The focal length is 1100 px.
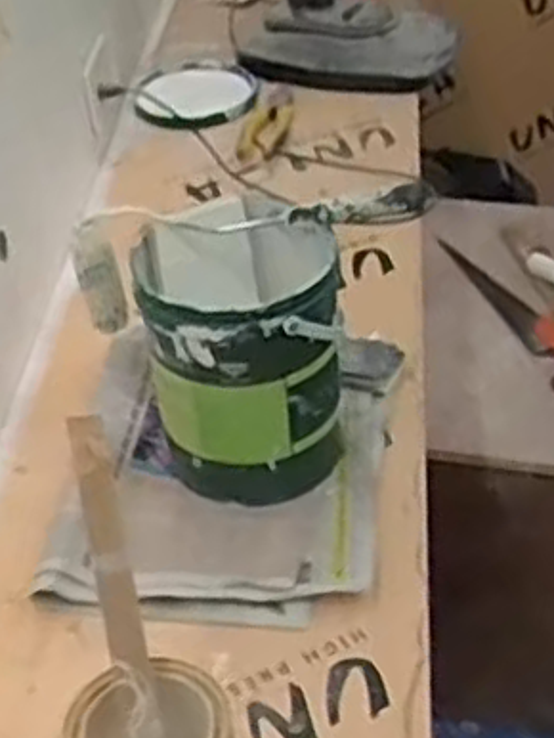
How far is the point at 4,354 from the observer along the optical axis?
1.144 metres

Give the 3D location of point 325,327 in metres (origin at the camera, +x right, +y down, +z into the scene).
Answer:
(0.041, -0.032, 0.928)

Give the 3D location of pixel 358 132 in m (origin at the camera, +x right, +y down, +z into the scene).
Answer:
(0.113, -0.319, 1.583)

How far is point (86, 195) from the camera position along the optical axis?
1.493 meters

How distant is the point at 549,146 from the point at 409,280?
56.77 inches

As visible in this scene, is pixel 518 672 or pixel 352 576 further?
pixel 518 672

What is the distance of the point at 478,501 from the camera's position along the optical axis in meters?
1.490

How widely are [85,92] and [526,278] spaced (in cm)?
71.4

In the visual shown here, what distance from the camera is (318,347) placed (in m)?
0.927

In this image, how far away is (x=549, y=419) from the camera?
4.886 feet

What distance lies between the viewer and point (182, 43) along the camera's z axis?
1.869 m

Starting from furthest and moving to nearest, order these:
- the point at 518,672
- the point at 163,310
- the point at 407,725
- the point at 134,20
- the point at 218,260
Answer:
the point at 134,20 > the point at 518,672 > the point at 218,260 > the point at 163,310 > the point at 407,725

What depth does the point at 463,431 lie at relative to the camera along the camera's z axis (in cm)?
149.3

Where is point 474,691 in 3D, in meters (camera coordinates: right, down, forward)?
(0.319, 0.516, 1.711)

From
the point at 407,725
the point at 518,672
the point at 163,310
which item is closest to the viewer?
the point at 407,725

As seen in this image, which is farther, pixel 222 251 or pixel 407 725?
pixel 222 251

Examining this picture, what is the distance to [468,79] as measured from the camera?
2633 mm

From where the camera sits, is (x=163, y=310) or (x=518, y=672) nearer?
(x=163, y=310)

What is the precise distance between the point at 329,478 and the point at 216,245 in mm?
233

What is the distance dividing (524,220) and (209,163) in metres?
0.549

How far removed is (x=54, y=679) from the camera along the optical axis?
0.862 meters

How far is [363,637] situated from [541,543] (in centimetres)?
70.8

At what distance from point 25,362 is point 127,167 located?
48.6 cm
